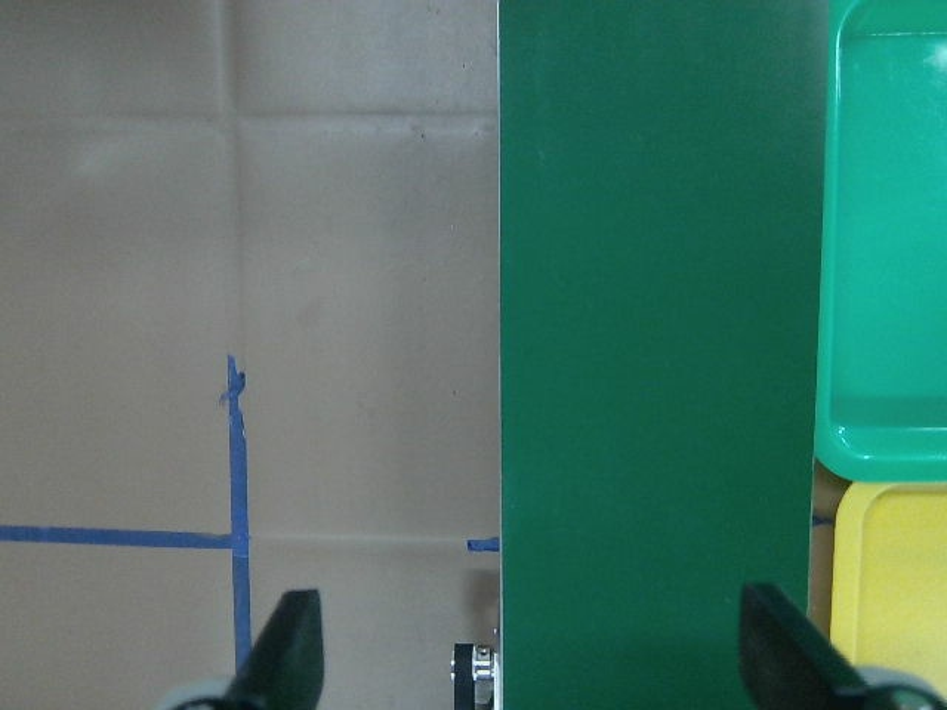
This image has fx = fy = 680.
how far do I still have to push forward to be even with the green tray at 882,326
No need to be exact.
9 in
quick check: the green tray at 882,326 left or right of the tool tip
Right
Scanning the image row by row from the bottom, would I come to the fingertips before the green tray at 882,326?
Yes
